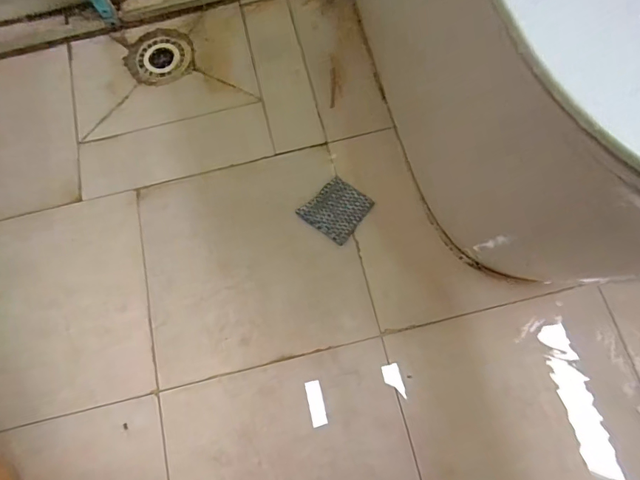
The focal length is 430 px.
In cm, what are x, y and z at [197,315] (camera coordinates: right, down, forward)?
(-16.9, 10.5, 60.0)

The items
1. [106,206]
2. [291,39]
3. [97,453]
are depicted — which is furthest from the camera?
[291,39]

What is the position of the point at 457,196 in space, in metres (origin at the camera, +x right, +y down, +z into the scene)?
(0.186, -0.059, 0.584)

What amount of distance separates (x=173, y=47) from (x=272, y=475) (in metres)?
0.695

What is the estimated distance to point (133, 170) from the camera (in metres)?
0.669

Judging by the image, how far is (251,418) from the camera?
55.2cm

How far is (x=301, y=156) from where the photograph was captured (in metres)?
0.675

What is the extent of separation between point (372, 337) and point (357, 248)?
4.96 inches

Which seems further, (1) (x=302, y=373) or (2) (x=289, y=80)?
(2) (x=289, y=80)

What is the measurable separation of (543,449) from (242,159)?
57.1 centimetres

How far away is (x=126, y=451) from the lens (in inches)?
21.69

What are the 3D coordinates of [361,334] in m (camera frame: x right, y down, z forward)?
(0.055, 0.127, 0.584)

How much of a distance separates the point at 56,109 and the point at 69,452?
1.727ft

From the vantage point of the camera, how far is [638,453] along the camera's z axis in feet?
1.771

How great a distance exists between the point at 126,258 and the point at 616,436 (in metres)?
0.693

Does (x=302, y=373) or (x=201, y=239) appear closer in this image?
(x=302, y=373)

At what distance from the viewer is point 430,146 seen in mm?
611

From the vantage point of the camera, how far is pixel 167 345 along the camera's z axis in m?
0.592

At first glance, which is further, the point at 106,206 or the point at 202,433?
the point at 106,206

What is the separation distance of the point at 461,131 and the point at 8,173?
67.5 cm

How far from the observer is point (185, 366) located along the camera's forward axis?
1.907ft

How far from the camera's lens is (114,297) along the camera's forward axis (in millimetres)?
613

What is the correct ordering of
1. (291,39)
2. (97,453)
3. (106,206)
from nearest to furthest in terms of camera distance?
(97,453) < (106,206) < (291,39)
